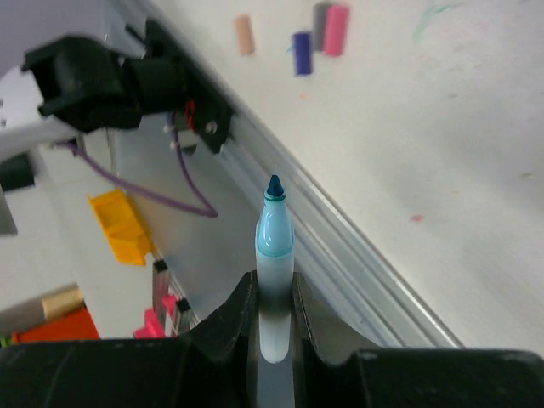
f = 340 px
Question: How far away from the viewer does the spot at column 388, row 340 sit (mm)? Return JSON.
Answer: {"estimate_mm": 282}

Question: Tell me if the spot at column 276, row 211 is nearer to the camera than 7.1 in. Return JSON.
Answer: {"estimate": true}

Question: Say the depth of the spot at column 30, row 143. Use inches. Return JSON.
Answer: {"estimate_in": 12.9}

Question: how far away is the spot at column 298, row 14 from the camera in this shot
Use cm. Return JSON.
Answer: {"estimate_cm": 25.0}

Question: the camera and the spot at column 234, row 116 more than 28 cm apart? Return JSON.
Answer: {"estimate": true}

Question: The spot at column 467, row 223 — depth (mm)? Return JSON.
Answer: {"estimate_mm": 201}

